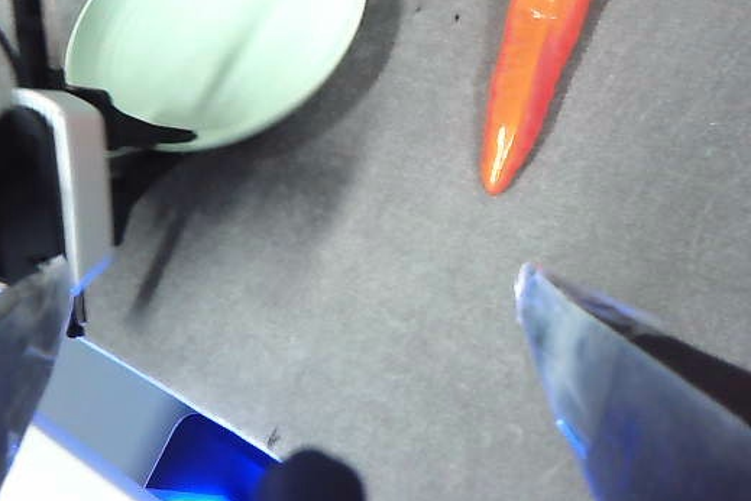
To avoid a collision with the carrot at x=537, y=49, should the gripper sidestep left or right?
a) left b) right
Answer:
a
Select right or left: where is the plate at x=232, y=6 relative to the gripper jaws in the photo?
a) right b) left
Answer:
b
